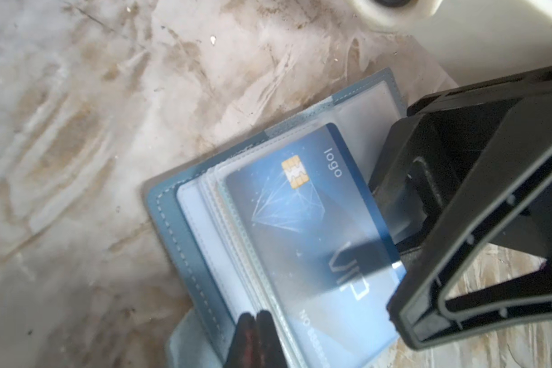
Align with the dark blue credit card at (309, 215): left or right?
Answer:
right
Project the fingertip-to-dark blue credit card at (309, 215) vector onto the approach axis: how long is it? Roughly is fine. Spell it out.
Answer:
four centimetres
